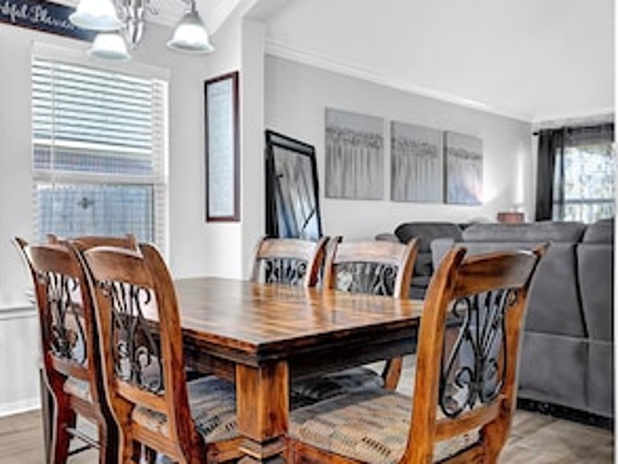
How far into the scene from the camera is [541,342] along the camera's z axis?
3.37 m

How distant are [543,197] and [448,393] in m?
6.85

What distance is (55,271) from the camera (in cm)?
209

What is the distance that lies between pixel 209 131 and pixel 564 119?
5.10 m

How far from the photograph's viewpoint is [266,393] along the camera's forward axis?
1.62 metres

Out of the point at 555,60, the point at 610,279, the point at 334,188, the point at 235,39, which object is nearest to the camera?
the point at 610,279

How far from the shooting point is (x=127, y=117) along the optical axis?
3994 millimetres

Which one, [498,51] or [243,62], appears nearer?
[243,62]

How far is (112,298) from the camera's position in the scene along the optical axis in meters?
1.87

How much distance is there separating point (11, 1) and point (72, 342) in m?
2.16

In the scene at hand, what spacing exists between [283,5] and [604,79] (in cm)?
437

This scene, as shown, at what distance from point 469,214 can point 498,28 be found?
2082mm

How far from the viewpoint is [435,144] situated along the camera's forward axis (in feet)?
21.3

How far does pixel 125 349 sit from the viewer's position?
1901 millimetres

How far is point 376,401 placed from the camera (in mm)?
1947

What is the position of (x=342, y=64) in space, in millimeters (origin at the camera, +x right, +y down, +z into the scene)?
(282, -1417, 5386)

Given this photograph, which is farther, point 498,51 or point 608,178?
point 608,178

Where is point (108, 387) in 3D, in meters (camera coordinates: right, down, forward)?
(-0.61, 0.47, 1.94)

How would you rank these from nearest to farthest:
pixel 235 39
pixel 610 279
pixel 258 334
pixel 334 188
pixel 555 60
pixel 258 334, pixel 610 279, pixel 235 39, pixel 334 188, pixel 555 60

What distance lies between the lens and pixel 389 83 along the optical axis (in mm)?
5889

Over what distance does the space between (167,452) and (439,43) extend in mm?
4816

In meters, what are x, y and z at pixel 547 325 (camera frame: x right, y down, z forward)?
(1.23, 0.48, 3.33)

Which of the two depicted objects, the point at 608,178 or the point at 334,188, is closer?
the point at 334,188
